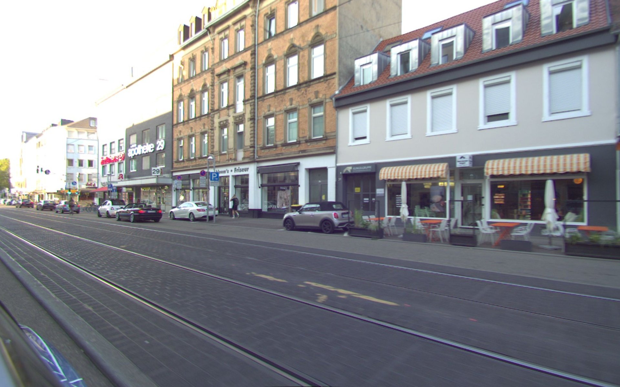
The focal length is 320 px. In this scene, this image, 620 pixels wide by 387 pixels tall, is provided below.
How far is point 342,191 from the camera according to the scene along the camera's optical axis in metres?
19.1

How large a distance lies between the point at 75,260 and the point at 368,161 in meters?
14.1

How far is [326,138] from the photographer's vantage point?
20.0 m

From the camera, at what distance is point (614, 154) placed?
37.3ft

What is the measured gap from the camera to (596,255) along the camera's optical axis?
337 inches

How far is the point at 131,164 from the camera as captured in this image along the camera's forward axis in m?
41.2

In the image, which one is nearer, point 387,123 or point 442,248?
point 442,248

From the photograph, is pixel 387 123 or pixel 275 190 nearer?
pixel 387 123

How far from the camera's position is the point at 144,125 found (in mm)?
38199

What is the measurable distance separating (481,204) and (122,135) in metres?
44.0

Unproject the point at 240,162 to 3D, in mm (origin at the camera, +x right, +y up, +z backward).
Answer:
(-5043, 2259, -25099)

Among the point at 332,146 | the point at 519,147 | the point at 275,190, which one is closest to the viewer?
the point at 519,147

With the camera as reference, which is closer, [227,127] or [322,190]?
[322,190]

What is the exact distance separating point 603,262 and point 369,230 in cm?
691

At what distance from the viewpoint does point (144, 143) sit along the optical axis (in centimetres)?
3833

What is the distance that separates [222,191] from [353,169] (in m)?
14.4

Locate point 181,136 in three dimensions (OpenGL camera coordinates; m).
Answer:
(-12.35, 5.48, -32.31)

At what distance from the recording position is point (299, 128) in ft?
70.6

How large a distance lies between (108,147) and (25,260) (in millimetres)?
46213

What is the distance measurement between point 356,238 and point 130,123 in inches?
1531

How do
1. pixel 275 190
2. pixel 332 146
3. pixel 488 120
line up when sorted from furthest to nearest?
pixel 275 190 → pixel 332 146 → pixel 488 120

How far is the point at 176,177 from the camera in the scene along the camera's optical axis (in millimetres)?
28101

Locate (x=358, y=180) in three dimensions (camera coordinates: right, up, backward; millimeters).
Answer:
(3423, 772, -20778)
